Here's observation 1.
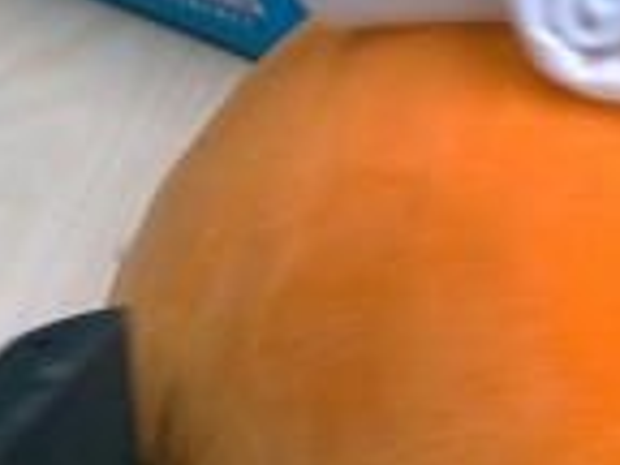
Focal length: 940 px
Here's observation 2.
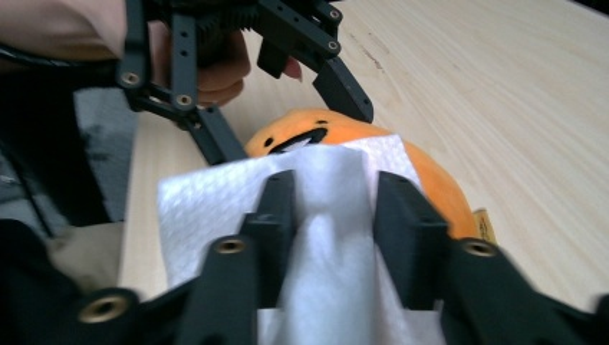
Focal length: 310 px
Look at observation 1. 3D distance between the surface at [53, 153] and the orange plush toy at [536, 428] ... 18.4 centimeters
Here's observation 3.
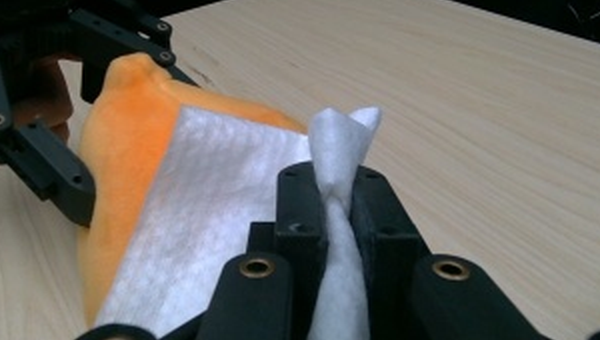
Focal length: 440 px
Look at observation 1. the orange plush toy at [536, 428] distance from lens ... 7.4 centimeters
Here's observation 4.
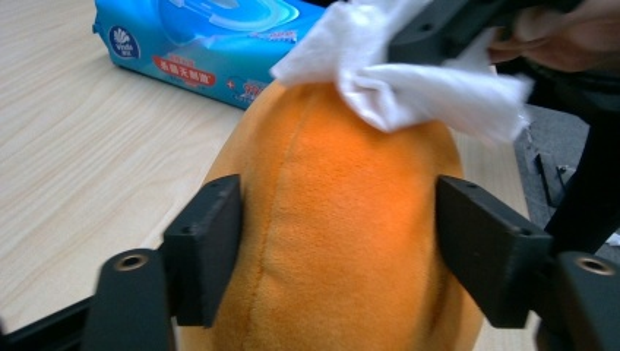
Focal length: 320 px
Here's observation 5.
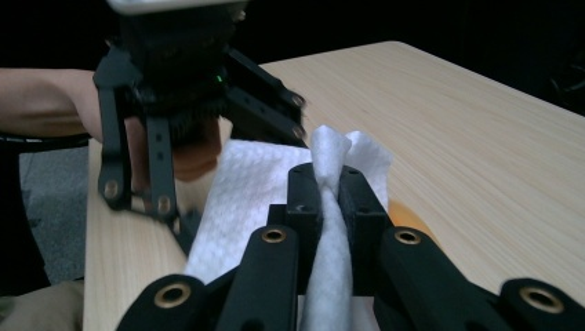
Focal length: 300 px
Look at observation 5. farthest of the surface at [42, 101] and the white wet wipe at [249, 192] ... the surface at [42, 101]
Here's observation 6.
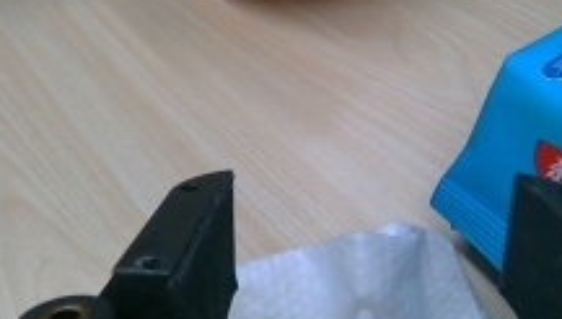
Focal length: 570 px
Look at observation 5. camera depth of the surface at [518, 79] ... 142.2 centimeters
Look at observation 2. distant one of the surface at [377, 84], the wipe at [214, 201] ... the surface at [377, 84]
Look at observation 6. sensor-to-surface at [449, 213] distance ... 16.3 centimeters
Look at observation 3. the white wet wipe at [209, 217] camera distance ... 12.2 centimeters
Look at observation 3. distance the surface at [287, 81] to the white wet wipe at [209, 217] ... 30.4 centimeters
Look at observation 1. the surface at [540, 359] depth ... 7.5 centimeters
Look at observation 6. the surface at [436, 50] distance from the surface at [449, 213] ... 10.9 centimeters
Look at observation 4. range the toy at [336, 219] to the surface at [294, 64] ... 5.4 centimeters
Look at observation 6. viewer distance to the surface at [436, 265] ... 16.2 centimeters
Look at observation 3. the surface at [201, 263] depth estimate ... 11.3 centimeters
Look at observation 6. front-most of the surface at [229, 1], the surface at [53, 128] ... the surface at [53, 128]
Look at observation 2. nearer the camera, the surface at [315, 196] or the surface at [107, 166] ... the surface at [315, 196]
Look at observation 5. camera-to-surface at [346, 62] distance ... 55.9 centimeters
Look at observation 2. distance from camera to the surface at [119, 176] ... 120.0 centimeters
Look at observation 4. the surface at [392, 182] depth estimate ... 9.6 centimeters
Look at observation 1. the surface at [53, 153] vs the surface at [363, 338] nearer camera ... the surface at [363, 338]
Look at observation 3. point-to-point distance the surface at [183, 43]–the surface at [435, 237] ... 36.6 centimeters
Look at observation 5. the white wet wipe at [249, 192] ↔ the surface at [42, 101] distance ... 21.5 centimeters
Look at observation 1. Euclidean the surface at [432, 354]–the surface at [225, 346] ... 2.2 centimeters
